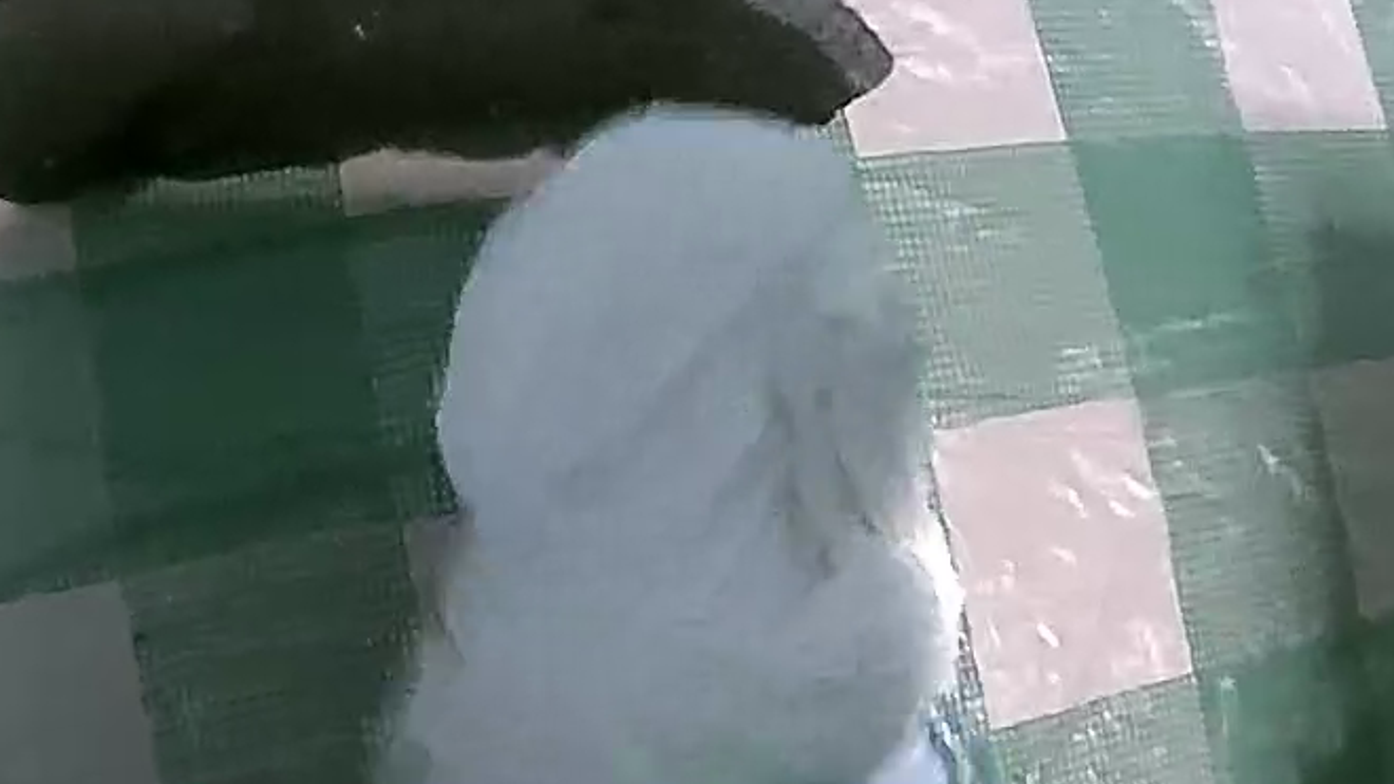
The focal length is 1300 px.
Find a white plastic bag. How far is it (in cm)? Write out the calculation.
Position in the image: (687, 656)
Endpoints: (401, 705), (925, 715)
Span in the image = sqrt((925 - 401)**2 + (715 - 705)**2) = 524 px
Actual span ~ 4.0 cm
Depth = focal length * actual span / span in the image = 1300 * 4.0 / 524 = 9.9 cm
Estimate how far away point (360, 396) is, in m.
0.133
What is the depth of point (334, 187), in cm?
13.5
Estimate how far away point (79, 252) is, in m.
0.127
